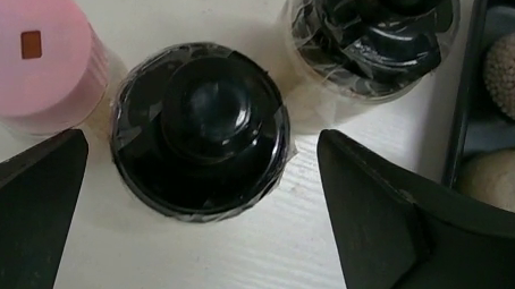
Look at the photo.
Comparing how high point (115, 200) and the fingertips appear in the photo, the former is lower.
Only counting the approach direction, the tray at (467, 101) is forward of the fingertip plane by 0.068 m.
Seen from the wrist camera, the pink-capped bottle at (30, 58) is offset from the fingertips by 0.053 m to the left.
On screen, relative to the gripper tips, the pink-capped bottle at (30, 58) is higher.
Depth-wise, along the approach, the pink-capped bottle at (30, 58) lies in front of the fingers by 0.014 m.
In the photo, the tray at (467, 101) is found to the right of the gripper.
